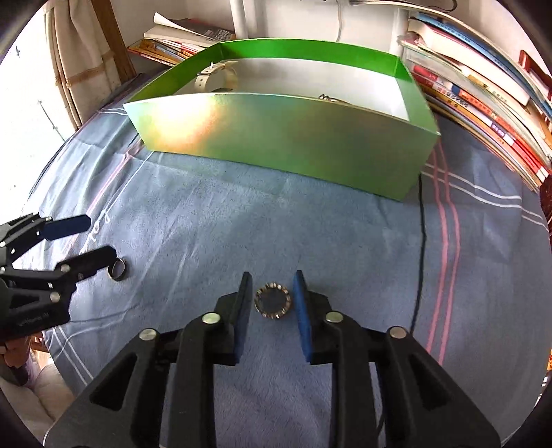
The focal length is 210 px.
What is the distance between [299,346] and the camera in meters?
0.11

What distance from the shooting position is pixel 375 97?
0.784 feet

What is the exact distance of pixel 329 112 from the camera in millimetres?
112

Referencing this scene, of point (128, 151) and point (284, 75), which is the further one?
point (284, 75)

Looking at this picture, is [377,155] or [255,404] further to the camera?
[377,155]

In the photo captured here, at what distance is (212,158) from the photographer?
0.641 ft

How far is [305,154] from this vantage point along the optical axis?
0.495ft

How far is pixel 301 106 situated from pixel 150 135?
0.547 feet

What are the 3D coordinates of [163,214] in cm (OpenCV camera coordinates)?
(-9.6, -0.8, 16.8)

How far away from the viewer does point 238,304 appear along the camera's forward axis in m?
0.09

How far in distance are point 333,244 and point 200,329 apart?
0.10m

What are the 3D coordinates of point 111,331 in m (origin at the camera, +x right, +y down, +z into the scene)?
(-0.130, 0.086, 0.117)

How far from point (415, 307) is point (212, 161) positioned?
0.21 m

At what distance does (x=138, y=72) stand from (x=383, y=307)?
28.75 inches

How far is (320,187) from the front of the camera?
16.8 centimetres

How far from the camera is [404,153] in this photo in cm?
11.4

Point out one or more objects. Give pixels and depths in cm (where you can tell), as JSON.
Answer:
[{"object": "pale strapped watch", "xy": [216, 78], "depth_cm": 21.2}, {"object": "open green cardboard box", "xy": [293, 145], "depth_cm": 14.7}, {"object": "plain metal ring", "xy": [117, 270]}, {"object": "beaded round bracelet", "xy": [273, 301]}, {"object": "blue striped cloth", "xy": [242, 214], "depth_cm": 16.1}]

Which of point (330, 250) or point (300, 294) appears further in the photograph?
point (330, 250)
